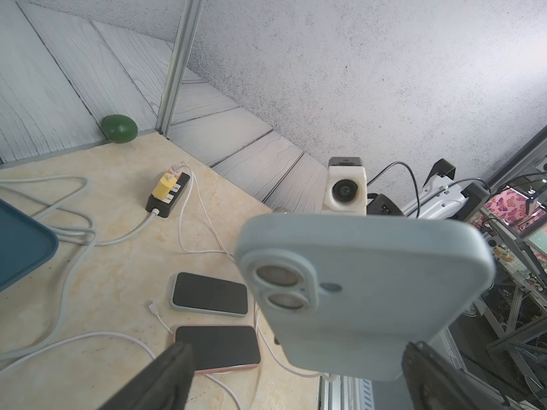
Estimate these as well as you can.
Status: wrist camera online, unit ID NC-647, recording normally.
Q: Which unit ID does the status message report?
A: The status message reports unit ID NC-647.
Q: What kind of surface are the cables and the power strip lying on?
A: They are lying on a beige tabletop with a mottled, stone-like pattern.
Q: Quick one: depth of the spot seen at (209, 294)? [centimetres] A rough figure will do. Don't use digits.
A: forty-five centimetres
Q: What's the difference between how far pixel (206, 253) is and how far pixel (84, 296) is from the camera? [centimetres] A rough figure will do. Don't use digits.
A: sixteen centimetres
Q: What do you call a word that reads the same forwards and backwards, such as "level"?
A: A word that reads the same in both directions is called a palindrome.
Q: Next: pixel (537, 128) or pixel (145, 358), which is closer to the camera?
A: pixel (145, 358)
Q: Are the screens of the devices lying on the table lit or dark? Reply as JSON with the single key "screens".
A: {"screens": "dark"}
Q: Which object, the pink-cased phone seen at (218, 347) or pixel (62, 78), has more distance to the camera?
A: pixel (62, 78)
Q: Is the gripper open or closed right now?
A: Open, with its fingers apart
